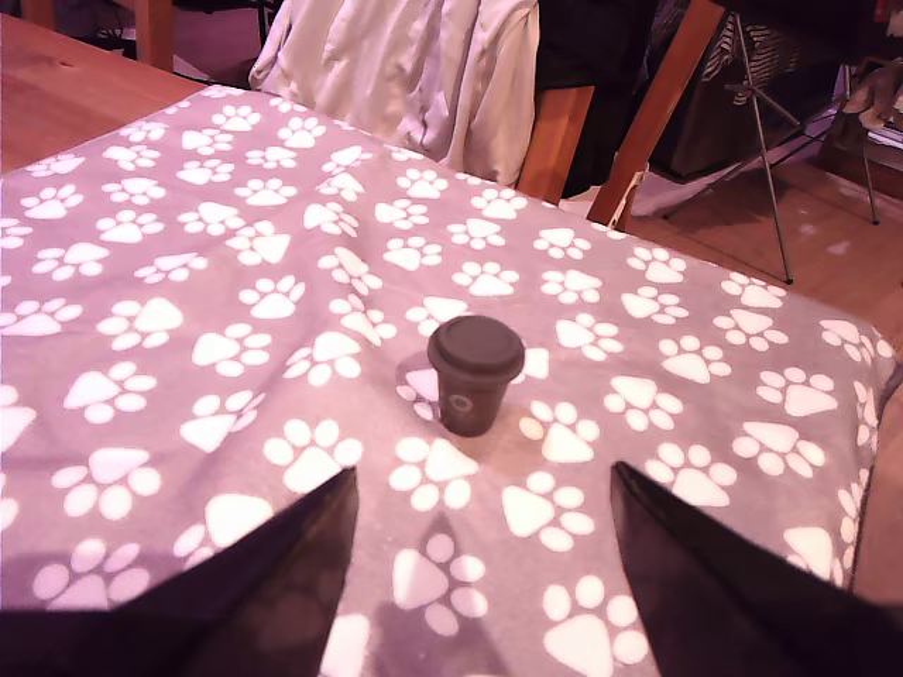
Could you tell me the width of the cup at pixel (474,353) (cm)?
3.1 cm
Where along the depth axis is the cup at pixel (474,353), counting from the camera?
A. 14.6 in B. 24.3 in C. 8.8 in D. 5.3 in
C. 8.8 in
